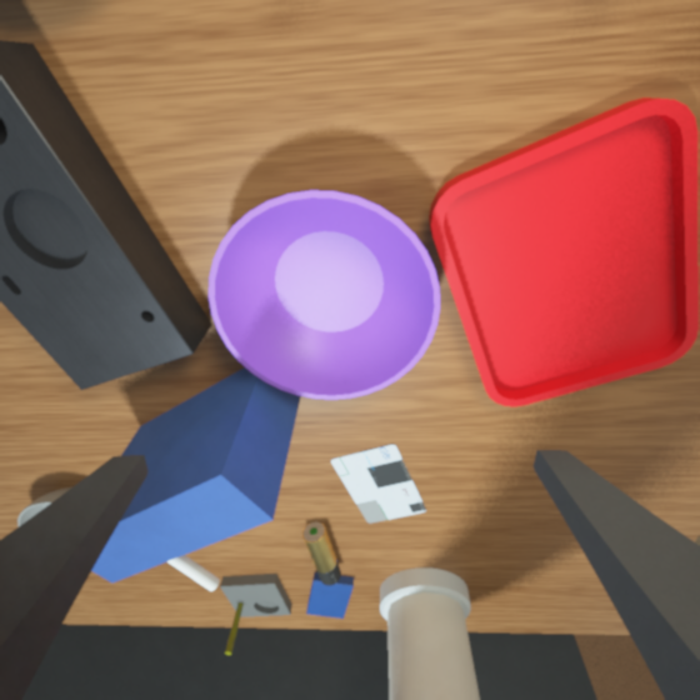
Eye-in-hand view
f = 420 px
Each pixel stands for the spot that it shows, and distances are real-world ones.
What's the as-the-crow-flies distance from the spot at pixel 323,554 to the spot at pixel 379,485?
9 centimeters
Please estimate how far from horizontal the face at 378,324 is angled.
39°
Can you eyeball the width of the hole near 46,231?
4 centimeters
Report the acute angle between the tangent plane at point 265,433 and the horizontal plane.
90°
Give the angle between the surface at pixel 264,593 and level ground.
0°
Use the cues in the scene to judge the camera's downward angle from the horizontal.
57°
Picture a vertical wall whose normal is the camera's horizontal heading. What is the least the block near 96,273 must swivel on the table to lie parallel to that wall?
69°
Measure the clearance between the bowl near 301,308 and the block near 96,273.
2 centimeters
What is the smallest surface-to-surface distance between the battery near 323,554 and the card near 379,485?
4 centimeters
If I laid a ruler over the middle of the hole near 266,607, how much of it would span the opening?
3 centimeters
